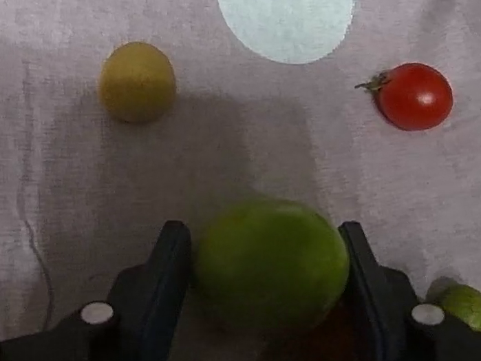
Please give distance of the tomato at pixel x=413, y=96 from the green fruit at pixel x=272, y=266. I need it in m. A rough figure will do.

Roughly 0.10 meters

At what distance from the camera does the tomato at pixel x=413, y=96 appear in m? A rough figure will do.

Roughly 0.16 meters

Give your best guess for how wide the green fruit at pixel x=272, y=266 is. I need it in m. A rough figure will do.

Roughly 0.04 meters

